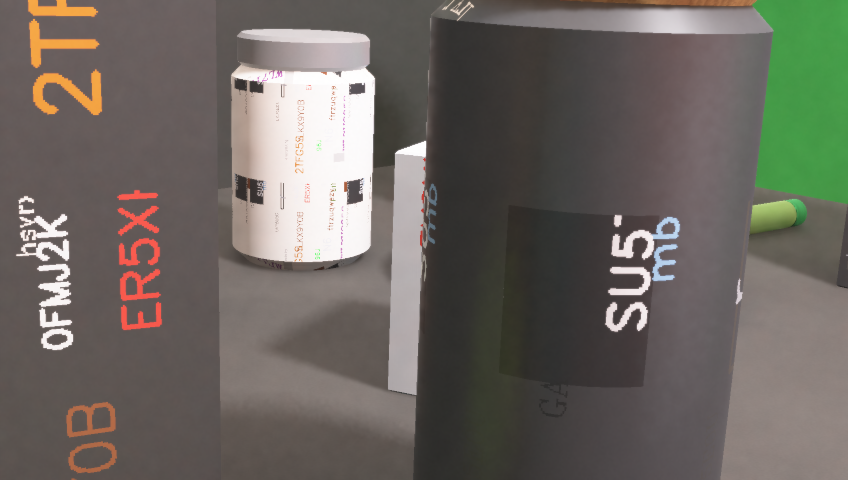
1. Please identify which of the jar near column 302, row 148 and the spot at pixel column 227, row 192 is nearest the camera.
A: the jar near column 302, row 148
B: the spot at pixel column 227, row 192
A
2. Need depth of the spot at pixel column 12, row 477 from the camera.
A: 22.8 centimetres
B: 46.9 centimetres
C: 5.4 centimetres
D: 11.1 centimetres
A
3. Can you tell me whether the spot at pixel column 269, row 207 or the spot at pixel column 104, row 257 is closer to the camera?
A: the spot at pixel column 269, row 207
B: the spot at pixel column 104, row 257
B
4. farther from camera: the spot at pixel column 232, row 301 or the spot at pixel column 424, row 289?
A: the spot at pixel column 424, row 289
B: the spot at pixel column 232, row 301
B
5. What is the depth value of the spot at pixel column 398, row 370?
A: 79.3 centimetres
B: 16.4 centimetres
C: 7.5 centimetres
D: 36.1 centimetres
D
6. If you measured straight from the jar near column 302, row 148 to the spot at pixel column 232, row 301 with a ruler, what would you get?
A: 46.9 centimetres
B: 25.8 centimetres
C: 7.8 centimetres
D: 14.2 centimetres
C
